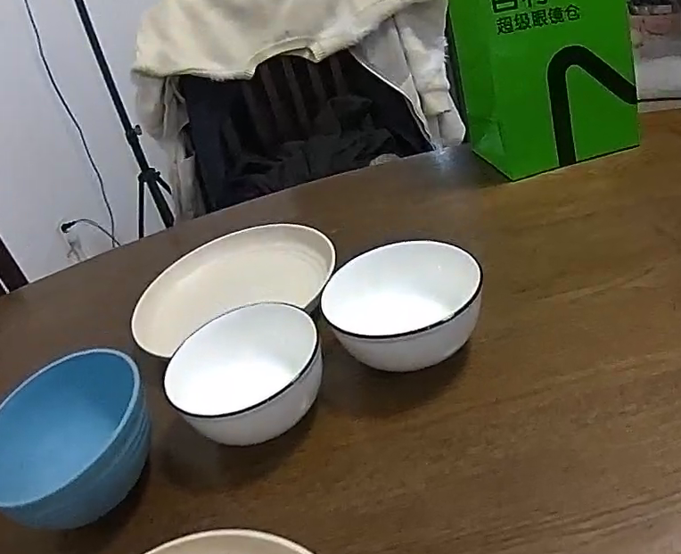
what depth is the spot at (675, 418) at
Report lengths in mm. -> The depth is 381 mm.
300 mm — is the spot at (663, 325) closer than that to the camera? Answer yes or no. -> No.
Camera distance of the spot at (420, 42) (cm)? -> 141.1 cm or so.
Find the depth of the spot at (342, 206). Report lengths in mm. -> Maybe 726 mm.
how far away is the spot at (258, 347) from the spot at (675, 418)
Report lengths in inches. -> 11.9 in or so.
